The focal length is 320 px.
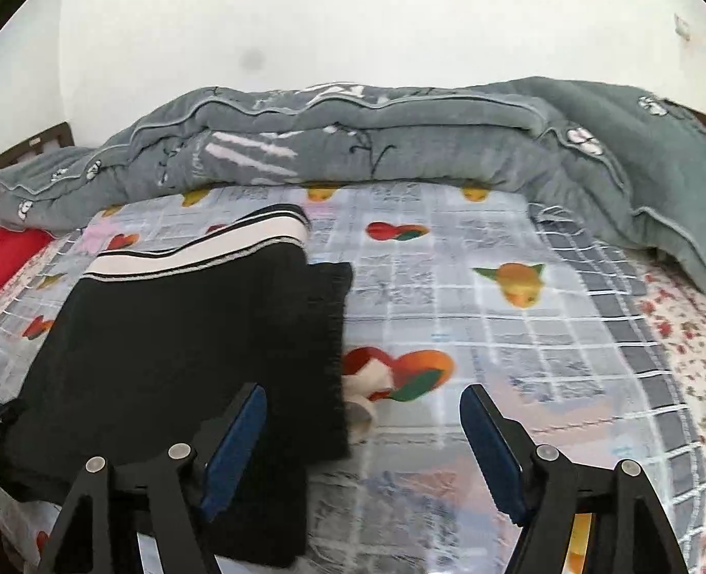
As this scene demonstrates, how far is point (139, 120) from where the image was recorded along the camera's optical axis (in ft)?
1.889

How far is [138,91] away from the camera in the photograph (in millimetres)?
682

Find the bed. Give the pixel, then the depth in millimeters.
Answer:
(537,325), 243 millimeters

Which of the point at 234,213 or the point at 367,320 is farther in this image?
the point at 234,213

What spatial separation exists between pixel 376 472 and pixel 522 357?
14.2 centimetres

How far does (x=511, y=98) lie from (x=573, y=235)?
9.65 inches

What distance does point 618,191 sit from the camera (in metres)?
0.351

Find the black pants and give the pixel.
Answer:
(178, 336)

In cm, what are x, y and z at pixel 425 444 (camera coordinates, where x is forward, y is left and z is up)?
(16.6, -4.2, -9.2)

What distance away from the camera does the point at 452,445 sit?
0.163 metres

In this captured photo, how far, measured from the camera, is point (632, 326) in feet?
0.722

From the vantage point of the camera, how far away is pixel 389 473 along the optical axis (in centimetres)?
15.3

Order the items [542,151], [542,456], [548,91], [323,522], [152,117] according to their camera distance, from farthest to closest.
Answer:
[152,117], [548,91], [542,151], [323,522], [542,456]

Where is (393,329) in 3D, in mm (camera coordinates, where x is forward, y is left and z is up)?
(260, -33, -35)

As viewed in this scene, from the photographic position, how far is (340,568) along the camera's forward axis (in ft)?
0.369

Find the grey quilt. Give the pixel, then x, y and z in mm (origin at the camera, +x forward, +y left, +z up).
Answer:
[358,135], at (444, -6, 230)

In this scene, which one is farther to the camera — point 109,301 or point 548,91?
point 548,91

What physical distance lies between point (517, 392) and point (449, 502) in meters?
0.092

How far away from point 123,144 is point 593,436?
0.918m

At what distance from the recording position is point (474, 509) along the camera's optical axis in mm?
128
